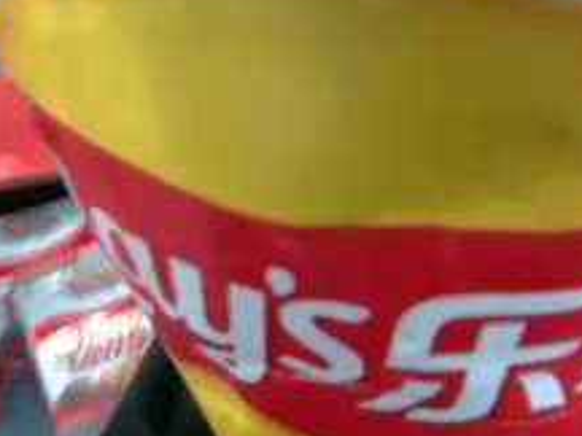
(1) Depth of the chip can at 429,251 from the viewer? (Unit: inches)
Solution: 1.8 in
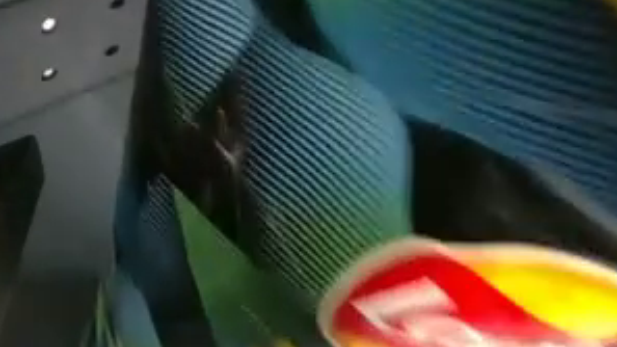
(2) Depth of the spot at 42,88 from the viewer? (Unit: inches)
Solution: 8.2 in
